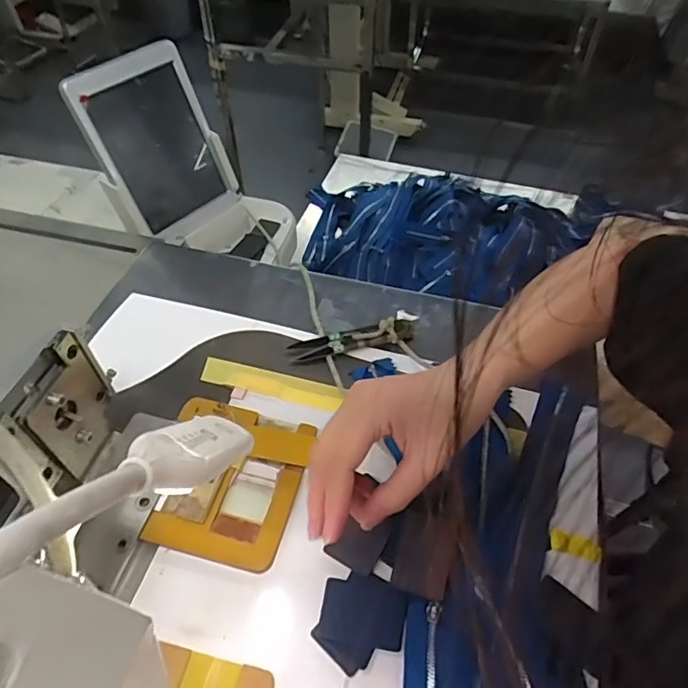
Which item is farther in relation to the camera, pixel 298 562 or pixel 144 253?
pixel 144 253

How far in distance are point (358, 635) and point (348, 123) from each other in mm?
2213

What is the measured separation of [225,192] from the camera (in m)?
0.729

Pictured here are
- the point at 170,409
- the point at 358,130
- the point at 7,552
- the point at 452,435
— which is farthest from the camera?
the point at 358,130

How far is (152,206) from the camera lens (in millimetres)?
665

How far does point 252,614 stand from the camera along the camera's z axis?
0.334 metres

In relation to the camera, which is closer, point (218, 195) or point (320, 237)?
point (218, 195)

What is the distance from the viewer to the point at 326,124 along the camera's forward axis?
2343 mm

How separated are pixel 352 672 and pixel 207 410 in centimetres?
21.3

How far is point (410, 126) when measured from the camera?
7.105 ft

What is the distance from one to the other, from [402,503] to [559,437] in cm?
18.0

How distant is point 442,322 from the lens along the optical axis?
19.60 inches

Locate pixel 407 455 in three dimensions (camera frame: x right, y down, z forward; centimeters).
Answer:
(3.6, 6.4, 30.3)

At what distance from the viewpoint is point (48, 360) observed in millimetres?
342

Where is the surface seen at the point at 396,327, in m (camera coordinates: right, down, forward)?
(0.046, -0.015, 0.465)

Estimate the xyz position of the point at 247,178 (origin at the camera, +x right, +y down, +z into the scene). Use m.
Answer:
(-0.412, -0.707, 2.247)

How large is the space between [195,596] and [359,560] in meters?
0.108

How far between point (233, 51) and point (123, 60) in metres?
1.467

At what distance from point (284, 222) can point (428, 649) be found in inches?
23.62

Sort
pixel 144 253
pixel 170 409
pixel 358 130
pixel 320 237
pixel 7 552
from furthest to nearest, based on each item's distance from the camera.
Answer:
pixel 358 130
pixel 320 237
pixel 144 253
pixel 170 409
pixel 7 552

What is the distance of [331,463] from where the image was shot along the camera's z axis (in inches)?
11.12

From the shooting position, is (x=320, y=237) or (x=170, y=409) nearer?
(x=170, y=409)

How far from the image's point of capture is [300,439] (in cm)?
39.7
